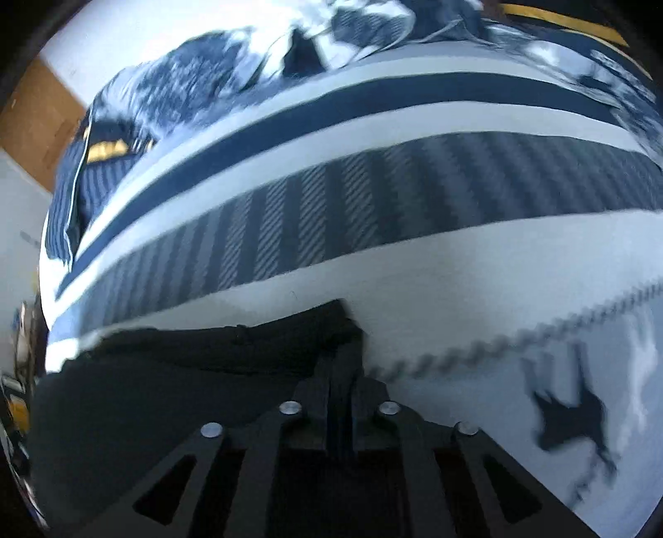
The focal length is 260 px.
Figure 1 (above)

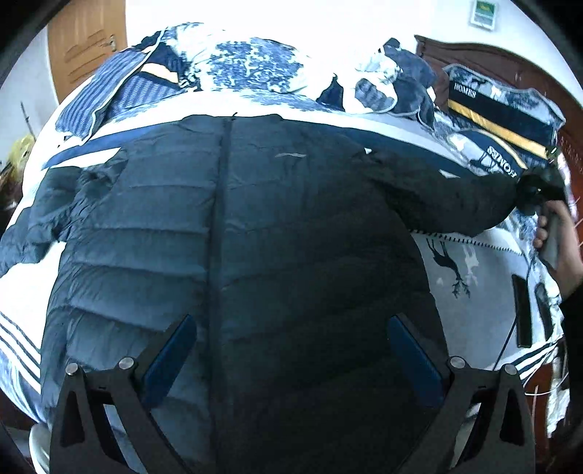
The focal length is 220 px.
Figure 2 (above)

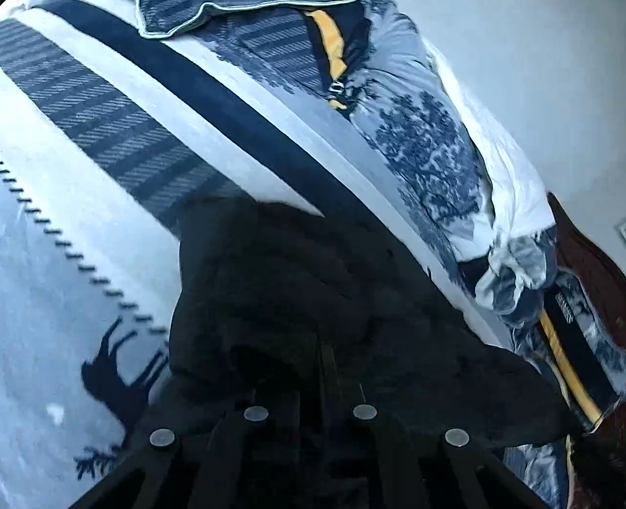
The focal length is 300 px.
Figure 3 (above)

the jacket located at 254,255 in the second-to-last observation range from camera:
23.5 cm
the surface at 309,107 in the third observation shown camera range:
52.5 cm
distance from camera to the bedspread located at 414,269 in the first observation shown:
13.5 cm
